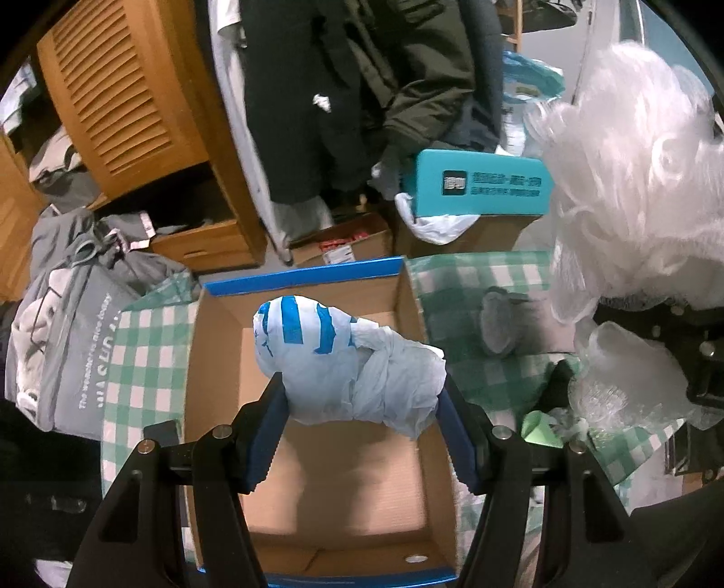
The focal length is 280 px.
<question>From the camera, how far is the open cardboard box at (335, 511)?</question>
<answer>25 cm.</answer>
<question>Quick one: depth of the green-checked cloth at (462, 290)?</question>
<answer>36 cm.</answer>
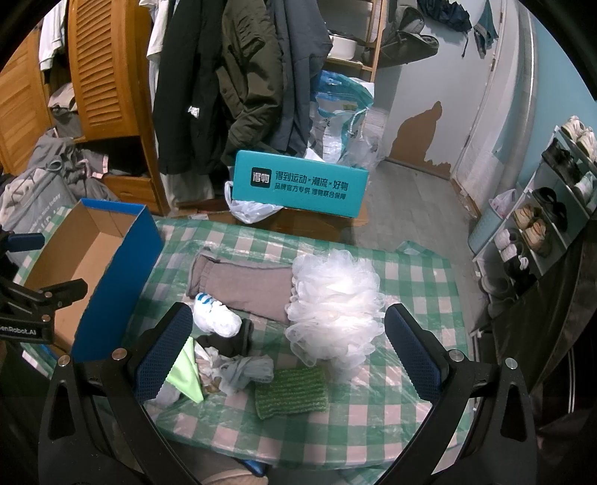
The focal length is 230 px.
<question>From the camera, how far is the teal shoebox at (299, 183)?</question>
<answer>57 cm.</answer>
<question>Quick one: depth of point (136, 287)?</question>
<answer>34 cm.</answer>
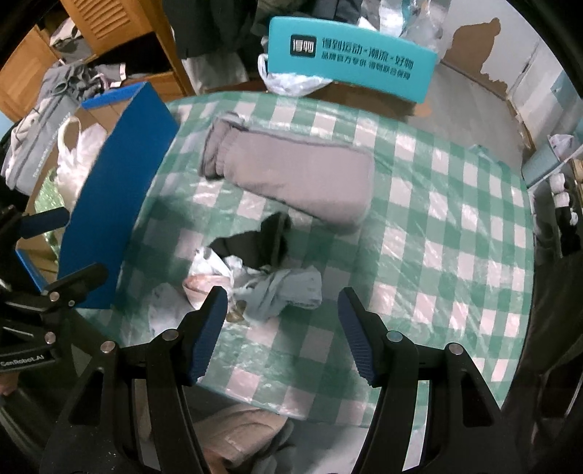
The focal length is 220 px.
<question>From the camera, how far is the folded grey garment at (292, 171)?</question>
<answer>23 cm.</answer>
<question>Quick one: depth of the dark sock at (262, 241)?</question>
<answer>22 cm.</answer>
